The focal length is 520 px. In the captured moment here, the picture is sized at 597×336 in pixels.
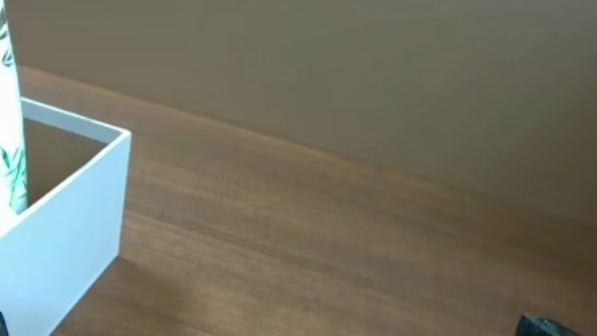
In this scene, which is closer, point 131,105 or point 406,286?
point 406,286

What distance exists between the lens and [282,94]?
61.2 cm

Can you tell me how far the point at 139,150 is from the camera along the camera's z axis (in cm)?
52.7

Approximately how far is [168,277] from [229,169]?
0.596ft

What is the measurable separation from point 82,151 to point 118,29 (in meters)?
0.31

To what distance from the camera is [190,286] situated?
37.5 cm

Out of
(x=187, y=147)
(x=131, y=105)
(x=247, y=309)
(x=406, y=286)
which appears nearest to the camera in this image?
(x=247, y=309)

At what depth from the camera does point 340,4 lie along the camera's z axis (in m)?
0.55

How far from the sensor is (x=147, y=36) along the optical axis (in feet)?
1.97

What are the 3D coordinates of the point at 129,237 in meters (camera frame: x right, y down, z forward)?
(-0.133, 0.054, 0.406)

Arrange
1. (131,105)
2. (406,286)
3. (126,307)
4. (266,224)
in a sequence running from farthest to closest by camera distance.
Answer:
(131,105) > (266,224) > (406,286) > (126,307)

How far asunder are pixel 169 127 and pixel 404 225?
0.28m

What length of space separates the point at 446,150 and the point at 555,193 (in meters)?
0.14

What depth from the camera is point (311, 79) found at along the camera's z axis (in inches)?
23.57

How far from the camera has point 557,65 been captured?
55.3cm

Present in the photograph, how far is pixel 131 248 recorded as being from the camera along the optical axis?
39.5 cm

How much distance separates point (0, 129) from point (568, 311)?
18.39 inches

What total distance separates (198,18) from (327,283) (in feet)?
1.11

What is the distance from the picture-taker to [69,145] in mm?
346

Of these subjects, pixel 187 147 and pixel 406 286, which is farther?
pixel 187 147

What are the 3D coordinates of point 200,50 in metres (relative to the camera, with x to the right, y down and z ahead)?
(-0.115, -0.137, 0.600)

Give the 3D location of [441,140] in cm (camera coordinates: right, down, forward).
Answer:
(16.5, -3.2, 61.1)

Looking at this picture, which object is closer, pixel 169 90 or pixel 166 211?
pixel 166 211
